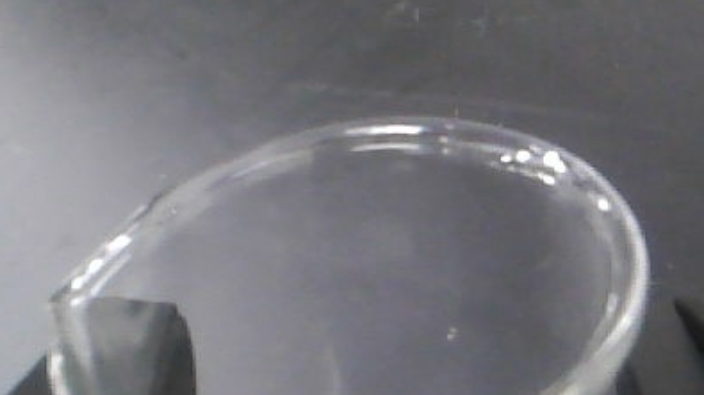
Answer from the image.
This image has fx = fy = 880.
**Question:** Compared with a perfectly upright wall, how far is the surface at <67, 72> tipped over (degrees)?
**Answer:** 90

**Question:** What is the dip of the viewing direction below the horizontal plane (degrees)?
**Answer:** 39

